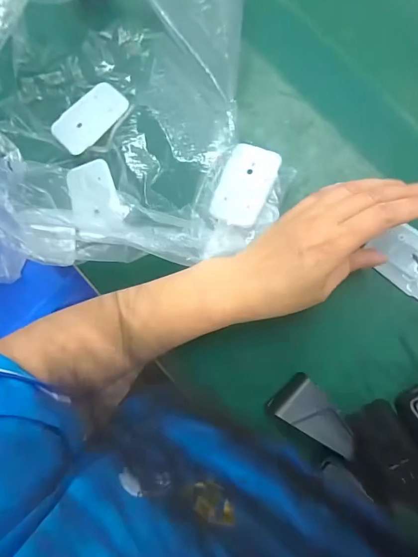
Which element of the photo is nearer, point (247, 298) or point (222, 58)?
point (247, 298)

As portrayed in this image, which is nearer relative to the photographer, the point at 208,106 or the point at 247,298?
the point at 247,298

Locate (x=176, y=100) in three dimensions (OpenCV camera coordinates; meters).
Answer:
(-0.027, -0.148, 0.300)

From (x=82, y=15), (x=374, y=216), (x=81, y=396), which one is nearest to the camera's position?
(x=374, y=216)

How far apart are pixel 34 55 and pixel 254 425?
0.375 metres

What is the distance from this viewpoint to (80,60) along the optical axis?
33.7 cm

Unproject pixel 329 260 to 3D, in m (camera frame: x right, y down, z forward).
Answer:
(0.079, -0.012, 0.235)

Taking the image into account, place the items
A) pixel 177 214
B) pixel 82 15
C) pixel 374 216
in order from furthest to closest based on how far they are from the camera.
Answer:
pixel 82 15, pixel 177 214, pixel 374 216

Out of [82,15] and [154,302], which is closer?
[154,302]

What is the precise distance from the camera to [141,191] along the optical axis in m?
0.291

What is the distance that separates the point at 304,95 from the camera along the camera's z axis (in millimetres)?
312

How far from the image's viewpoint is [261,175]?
1.003 feet

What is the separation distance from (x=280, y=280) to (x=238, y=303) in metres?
0.034

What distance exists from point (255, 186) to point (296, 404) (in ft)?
0.584

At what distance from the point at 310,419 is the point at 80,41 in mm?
383

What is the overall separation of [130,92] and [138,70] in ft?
0.065

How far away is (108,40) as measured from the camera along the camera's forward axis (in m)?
0.335

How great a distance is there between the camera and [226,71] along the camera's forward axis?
0.983 feet

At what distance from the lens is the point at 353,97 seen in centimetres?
30.6

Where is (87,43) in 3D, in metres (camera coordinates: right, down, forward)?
(-0.113, -0.218, 0.334)

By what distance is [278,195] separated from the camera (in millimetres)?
303

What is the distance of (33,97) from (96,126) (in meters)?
0.072

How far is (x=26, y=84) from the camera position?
13.45 inches
